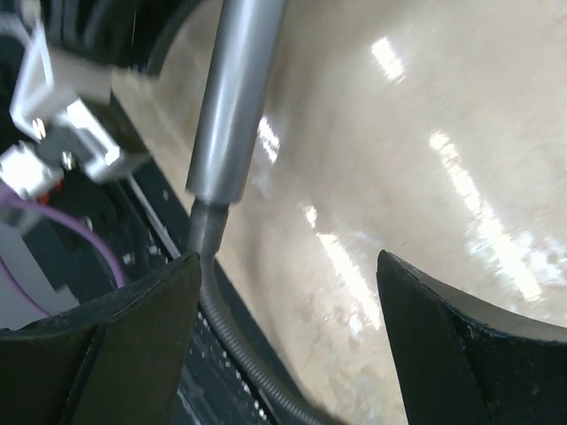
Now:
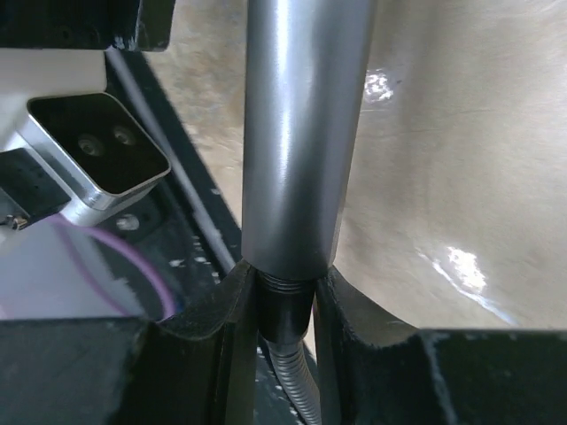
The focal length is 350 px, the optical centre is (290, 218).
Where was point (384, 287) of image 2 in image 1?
[298, 239]
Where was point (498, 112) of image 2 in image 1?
[349, 116]
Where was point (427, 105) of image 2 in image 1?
[312, 115]
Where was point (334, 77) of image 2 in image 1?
[264, 76]
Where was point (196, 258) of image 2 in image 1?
[148, 247]
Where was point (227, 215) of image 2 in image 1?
[176, 210]
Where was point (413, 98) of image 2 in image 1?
[304, 111]
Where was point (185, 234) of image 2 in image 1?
[139, 229]
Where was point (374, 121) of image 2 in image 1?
[282, 127]
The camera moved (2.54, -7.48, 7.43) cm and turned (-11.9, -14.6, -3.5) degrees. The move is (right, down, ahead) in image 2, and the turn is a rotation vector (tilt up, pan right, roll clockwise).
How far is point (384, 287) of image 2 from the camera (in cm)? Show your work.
In image 1: (298, 239)
Lens distortion: small
With the camera's turn undone = (298, 239) rotated by (11.9, 14.6, 3.5) degrees = (391, 168)
Disparity in y = 168 − 287 = -119 px
Pixels from centre = 168 − 218 = -50 px
Depth = (focal length × move down − pixels from centre × move ahead) ÷ disparity = (350 × (-7.48) − (-50) × 7.43) ÷ (-119) = (-2618 − (-371.5)) ÷ (-119) = -2246.5 ÷ (-119) = 18.9 cm
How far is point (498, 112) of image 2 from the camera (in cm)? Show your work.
In image 1: (349, 116)
Lens distortion: small
With the camera's turn undone = (349, 116) rotated by (11.9, 14.6, 3.5) degrees = (468, 25)
Disparity in y = 25 − 112 = -87 px
Pixels from centre = 25 − 218 = -193 px
Depth = (focal length × move down − pixels from centre × move ahead) ÷ disparity = (350 × (-7.48) − (-193) × 7.43) ÷ (-87) = (-2618 − (-1433.99)) ÷ (-87) = -1184.01 ÷ (-87) = 13.6 cm
